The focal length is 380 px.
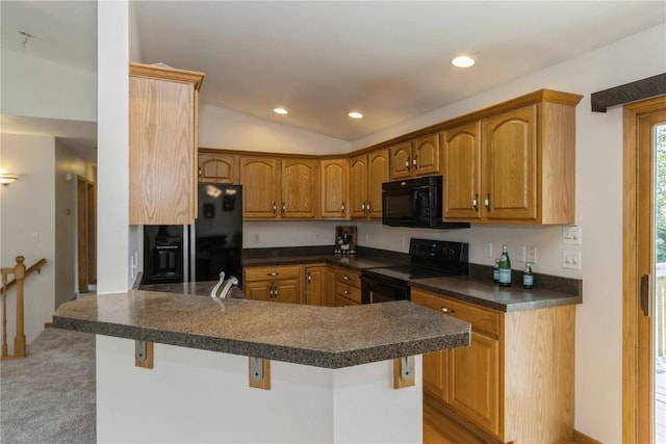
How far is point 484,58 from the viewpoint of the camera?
8.22 feet

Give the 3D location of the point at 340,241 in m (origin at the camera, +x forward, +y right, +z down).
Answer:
(4.96, 0.10, 0.26)

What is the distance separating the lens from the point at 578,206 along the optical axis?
2387 millimetres

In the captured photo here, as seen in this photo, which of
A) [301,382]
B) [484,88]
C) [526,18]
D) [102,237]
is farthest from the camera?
[484,88]

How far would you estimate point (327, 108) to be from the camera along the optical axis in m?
3.96

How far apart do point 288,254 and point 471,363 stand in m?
2.81

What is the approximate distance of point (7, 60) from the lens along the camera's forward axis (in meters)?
3.54

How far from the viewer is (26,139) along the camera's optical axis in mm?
4484

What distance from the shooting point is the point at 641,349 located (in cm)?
212

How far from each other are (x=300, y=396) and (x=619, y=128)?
2248mm

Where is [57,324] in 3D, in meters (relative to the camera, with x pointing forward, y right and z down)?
(1.31, -0.94, 0.35)

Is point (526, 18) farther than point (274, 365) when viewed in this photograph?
Yes

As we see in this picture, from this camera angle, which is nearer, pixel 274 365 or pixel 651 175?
pixel 274 365

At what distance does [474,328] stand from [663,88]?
160 cm

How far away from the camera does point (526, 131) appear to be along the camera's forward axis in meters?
2.35

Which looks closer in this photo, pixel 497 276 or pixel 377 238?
pixel 497 276

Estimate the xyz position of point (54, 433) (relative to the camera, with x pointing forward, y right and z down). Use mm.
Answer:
(2400, -1743, 1323)

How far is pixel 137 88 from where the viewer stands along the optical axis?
182 cm

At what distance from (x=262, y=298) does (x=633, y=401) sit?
10.3 ft

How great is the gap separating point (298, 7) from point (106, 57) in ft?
3.45

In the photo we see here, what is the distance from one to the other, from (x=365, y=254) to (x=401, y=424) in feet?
11.6

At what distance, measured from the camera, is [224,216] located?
3.78 metres

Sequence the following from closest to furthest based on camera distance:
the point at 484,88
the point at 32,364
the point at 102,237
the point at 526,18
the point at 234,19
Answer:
1. the point at 102,237
2. the point at 526,18
3. the point at 234,19
4. the point at 484,88
5. the point at 32,364
